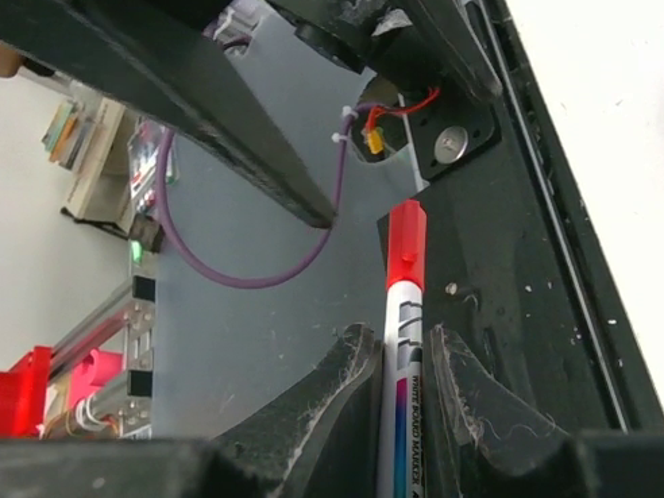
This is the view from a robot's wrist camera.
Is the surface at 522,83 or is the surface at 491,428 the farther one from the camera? the surface at 522,83
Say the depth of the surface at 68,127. approximately 246.9 centimeters
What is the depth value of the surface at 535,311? approximately 34.1 centimeters
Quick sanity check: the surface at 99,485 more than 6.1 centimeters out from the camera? no
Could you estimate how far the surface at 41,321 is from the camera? approximately 227.4 centimeters
